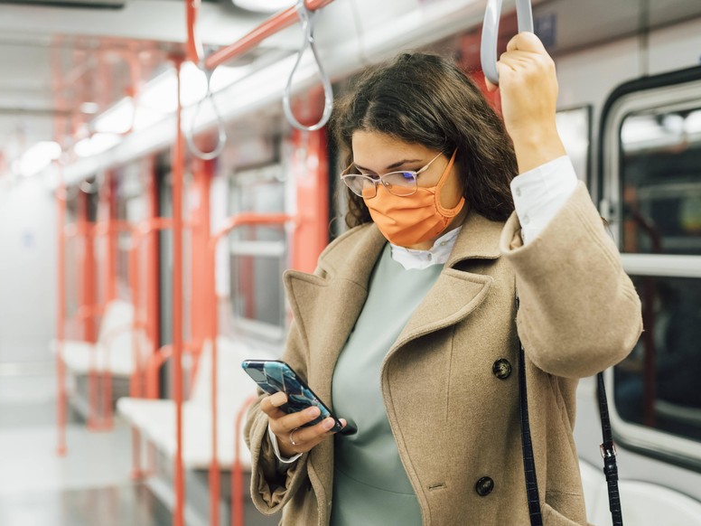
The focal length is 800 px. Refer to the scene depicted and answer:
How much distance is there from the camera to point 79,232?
10.5m

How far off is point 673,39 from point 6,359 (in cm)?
1226

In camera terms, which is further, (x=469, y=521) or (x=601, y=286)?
(x=469, y=521)

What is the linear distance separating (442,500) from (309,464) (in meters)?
0.30

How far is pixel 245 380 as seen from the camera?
224 inches

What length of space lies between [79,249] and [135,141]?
5432 mm

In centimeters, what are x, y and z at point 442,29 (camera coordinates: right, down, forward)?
(28, -72, 247)

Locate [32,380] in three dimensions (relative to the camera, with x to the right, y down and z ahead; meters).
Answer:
(-4.66, 1.72, 11.84)

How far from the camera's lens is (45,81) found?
5.27m

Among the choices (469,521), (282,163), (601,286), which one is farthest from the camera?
(282,163)

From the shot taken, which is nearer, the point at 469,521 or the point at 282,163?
the point at 469,521

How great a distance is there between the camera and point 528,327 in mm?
1098

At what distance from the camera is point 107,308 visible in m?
9.37

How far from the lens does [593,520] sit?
2.60 meters

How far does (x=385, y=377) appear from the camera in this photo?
4.44 feet

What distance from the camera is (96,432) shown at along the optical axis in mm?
8095

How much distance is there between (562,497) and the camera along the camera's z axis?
1.27 metres

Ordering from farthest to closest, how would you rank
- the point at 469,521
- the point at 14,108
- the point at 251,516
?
the point at 14,108 → the point at 251,516 → the point at 469,521

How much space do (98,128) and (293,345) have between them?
226 inches

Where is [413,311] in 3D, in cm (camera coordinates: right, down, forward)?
(11, 9, 143)

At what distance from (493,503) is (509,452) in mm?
90

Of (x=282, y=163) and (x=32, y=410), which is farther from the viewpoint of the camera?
(x=32, y=410)

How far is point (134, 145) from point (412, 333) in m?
6.31
